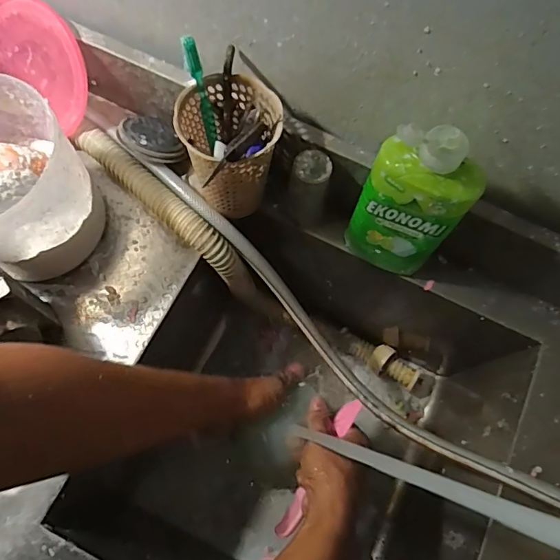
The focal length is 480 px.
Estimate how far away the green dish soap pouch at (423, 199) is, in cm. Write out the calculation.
Opposite edges: (463, 132), (358, 257)
True span: about 16.1 cm
Apparent span = sqrt((463 - 358)^2 + (257 - 132)^2) = 163 px
Depth = focal length * true span / apparent span = 480 * 16.1 / 163 = 47.4 cm
